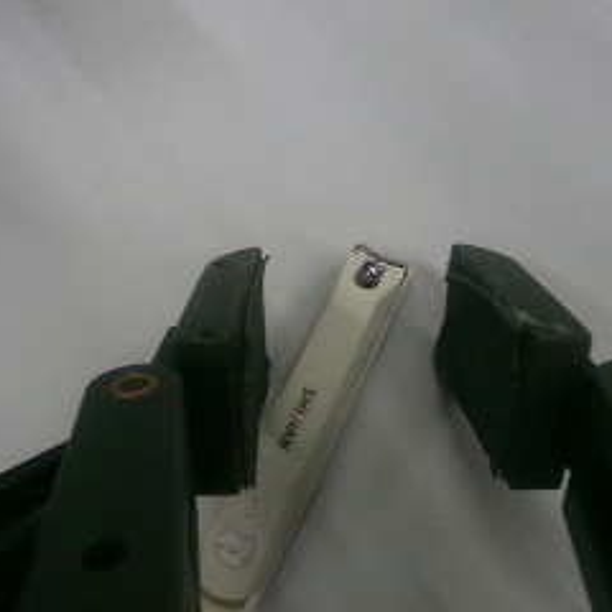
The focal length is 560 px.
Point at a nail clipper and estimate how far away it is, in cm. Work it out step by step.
Position in the image: (325, 422)
Endpoints: (263, 417), (331, 450)
Size in the image = √((331 − 263)² + (450 − 417)²) = 76 px
Real size ≈ 1.3 cm
Depth = focal length × real size / size in the image = 560 × 1.3 / 76 = 9.6 cm
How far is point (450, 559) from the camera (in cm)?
9.7
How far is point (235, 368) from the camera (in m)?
0.074
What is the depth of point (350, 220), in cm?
11.4
